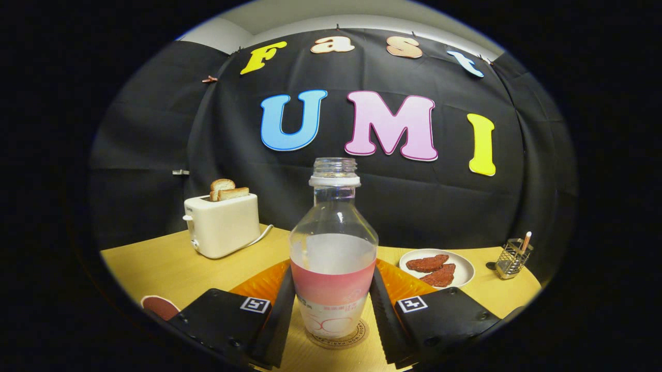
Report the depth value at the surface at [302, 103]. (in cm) 60 cm
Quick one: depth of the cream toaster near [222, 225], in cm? 35 cm
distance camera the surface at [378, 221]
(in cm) 59 cm
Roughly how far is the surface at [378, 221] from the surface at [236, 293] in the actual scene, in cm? 56 cm
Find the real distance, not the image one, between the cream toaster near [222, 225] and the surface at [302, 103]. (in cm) 59 cm
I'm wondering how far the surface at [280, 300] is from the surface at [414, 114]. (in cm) 67 cm
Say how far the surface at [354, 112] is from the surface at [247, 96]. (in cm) 58 cm
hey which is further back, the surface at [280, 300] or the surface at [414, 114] the surface at [414, 114]
